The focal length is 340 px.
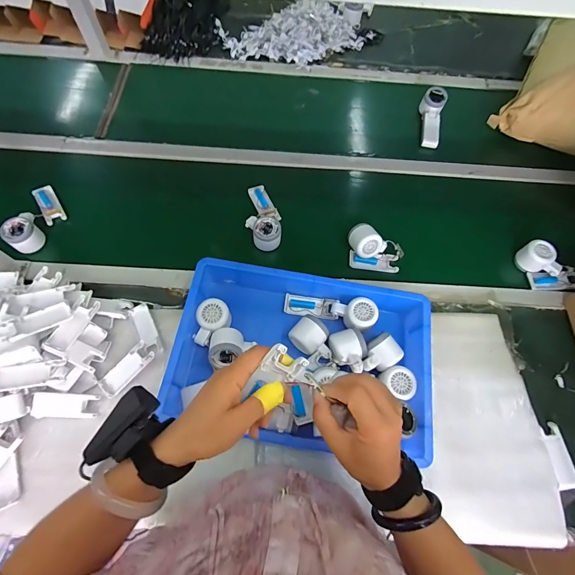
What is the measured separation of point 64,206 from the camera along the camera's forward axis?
2.444ft

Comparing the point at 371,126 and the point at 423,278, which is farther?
the point at 371,126

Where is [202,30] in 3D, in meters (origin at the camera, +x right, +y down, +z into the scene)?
(-0.251, -0.762, 0.996)

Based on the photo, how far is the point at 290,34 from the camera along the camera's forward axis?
95.5 centimetres

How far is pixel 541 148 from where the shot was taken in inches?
34.03

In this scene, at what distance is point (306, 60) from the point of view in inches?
37.95

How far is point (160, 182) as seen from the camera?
80.8 cm

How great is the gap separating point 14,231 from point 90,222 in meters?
0.136

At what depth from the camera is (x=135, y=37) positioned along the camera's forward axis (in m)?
1.001

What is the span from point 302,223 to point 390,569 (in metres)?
0.684

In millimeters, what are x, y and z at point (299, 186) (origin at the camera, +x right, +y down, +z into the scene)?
(29, -249, 830)

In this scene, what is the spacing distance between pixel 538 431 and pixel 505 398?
73mm

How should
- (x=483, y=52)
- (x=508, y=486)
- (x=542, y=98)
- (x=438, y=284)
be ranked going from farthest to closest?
(x=483, y=52) → (x=542, y=98) → (x=438, y=284) → (x=508, y=486)

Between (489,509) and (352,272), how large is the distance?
50.2 cm

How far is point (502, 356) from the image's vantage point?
0.631 metres

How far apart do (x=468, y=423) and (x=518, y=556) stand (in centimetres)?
59.4

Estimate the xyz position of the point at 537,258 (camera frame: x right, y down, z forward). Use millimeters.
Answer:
(518, -60, 698)

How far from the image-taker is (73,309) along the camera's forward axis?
0.600 m

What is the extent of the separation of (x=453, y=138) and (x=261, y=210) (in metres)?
0.540

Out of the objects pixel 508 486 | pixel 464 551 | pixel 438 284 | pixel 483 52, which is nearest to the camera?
pixel 464 551

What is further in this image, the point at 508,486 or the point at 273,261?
the point at 273,261

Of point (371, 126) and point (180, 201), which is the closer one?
point (180, 201)

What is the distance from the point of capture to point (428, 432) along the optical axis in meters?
0.525
